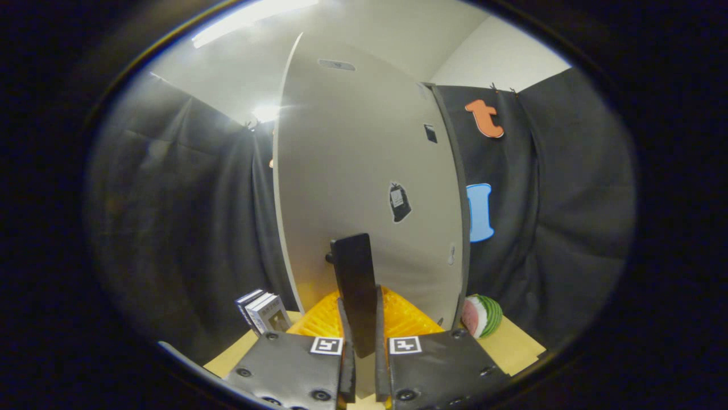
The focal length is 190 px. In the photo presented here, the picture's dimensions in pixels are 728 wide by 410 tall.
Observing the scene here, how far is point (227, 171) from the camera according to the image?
606 millimetres

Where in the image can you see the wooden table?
(512,347)

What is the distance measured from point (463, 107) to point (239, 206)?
0.88 metres

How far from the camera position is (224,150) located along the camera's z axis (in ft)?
1.95

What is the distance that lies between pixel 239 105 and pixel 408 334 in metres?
1.47

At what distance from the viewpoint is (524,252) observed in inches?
15.26

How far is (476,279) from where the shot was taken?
433 mm

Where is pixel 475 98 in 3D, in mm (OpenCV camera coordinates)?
(302, -370, 368)

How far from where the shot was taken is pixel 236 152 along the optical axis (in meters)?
0.66

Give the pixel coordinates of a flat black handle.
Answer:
(354, 267)

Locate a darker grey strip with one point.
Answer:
[459, 171]

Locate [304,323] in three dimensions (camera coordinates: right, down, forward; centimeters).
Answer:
(-3.7, 7.3, 8.4)

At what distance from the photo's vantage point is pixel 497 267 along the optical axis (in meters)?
0.41

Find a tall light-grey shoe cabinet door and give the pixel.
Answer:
(353, 171)

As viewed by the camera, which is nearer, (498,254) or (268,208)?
(498,254)

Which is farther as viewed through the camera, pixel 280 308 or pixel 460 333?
pixel 280 308

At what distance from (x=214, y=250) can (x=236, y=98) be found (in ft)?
4.12

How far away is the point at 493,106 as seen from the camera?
357 millimetres

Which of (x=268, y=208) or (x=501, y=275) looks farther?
(x=268, y=208)

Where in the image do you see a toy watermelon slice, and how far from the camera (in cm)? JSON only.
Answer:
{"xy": [482, 316], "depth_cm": 24.1}

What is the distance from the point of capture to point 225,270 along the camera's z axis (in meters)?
0.51

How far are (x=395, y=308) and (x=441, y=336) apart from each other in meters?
0.05
